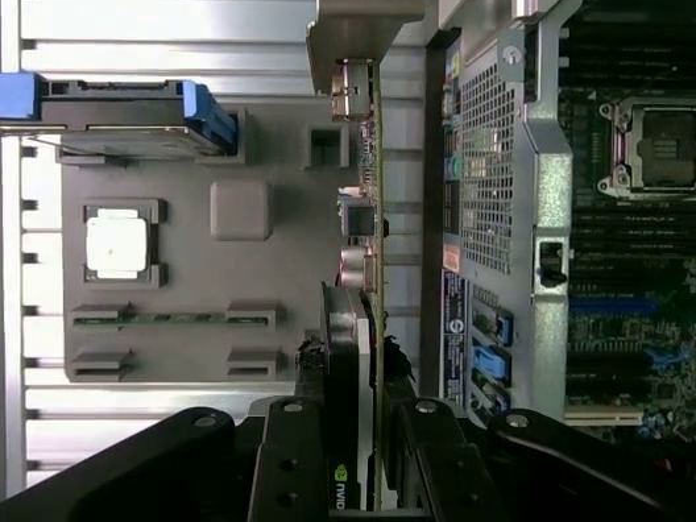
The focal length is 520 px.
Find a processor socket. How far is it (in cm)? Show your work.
Position in the image: (667, 140)
Endpoints: (664, 199), (667, 98)
Span in the image = √((667 − 664)² + (199 − 98)²) = 101 px
True span ≈ 7.5 cm
Depth = focal length × true span / span in the image = 520 × 7.5 / 101 = 38.6 cm
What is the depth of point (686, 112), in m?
0.379
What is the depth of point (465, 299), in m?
0.381
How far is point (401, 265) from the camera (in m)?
0.398
